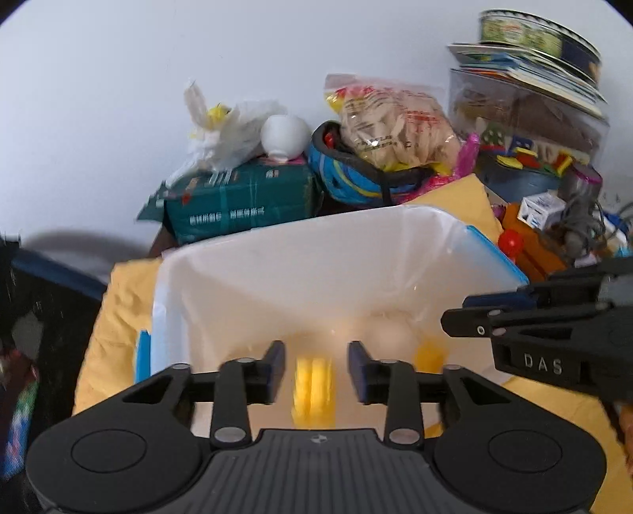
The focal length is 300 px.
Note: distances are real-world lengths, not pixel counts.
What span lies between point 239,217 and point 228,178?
0.230 feet

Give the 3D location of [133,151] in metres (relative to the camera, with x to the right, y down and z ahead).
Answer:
(-0.404, -0.288, 0.515)

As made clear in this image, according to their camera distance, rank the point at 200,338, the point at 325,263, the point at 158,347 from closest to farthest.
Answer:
the point at 158,347
the point at 200,338
the point at 325,263

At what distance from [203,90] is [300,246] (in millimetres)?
466

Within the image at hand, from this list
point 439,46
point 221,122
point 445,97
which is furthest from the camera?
point 445,97

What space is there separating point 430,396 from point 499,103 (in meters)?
0.506

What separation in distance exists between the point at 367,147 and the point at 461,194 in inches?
6.50

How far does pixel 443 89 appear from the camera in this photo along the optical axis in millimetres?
513

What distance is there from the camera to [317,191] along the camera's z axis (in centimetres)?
47.8

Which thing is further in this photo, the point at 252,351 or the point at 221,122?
the point at 221,122

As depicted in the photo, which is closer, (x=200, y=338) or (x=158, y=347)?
(x=158, y=347)

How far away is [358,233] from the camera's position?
25.4cm

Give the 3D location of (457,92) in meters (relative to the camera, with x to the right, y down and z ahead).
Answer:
(0.299, -0.401, 0.480)

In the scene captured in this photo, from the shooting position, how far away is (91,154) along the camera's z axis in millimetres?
486

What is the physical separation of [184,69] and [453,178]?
0.551 m

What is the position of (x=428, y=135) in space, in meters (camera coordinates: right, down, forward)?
(0.186, -0.243, 0.424)

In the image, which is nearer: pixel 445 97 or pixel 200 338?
pixel 200 338

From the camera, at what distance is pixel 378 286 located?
308 millimetres

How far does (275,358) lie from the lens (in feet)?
0.368

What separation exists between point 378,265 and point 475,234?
0.329ft

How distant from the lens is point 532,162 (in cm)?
38.8

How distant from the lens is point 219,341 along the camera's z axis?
0.880ft

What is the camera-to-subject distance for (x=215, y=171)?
484 millimetres
